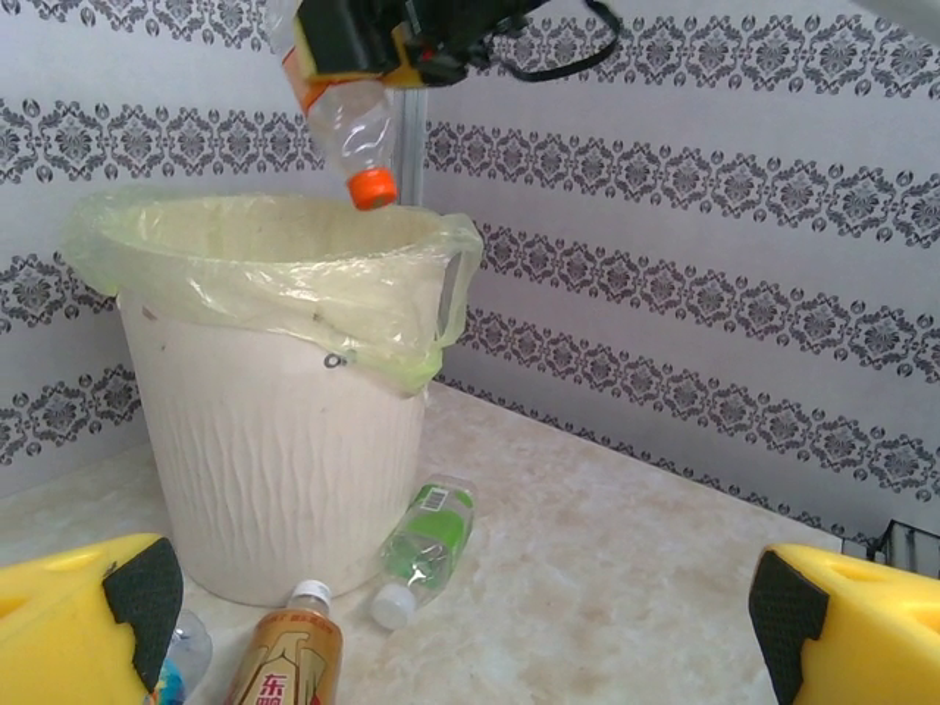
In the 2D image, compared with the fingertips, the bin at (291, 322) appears higher.
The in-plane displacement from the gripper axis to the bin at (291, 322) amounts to 4.3 in to the left and 2.6 in down.
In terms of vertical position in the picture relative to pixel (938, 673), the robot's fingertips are further up.
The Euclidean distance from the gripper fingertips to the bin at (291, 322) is 11.5 in.
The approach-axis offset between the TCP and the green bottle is 11.3 in.
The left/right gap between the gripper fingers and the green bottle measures 1.3 in to the left.
